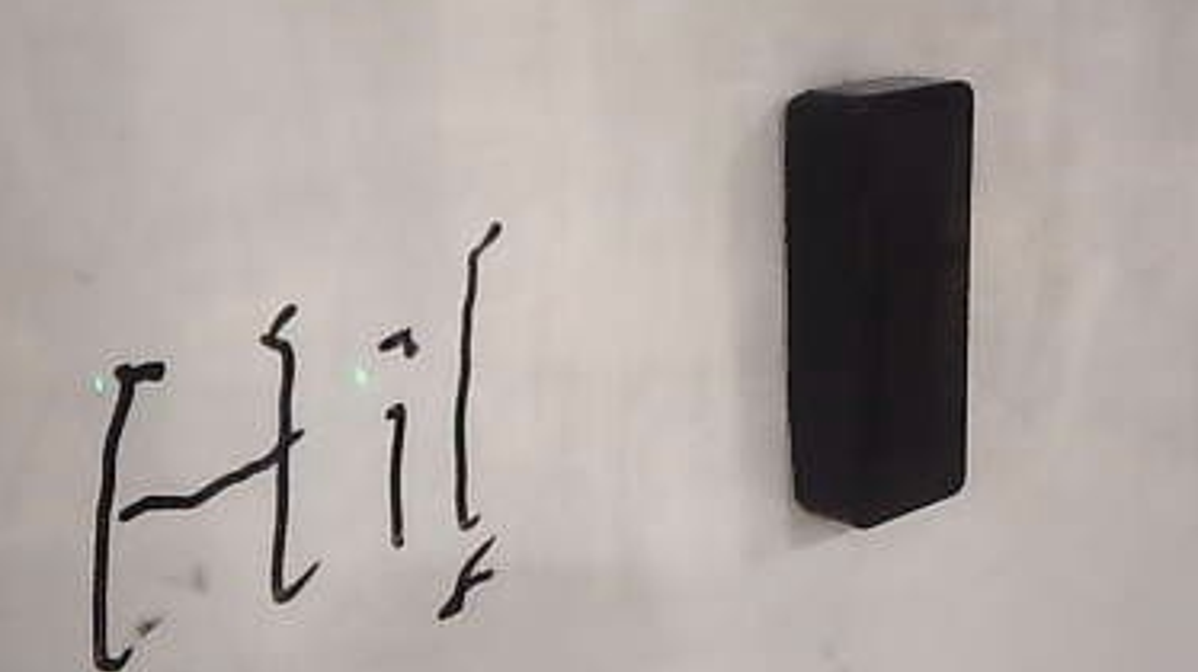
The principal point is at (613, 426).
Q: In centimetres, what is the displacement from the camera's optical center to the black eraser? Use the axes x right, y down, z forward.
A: (7.3, -3.6, 40.4)
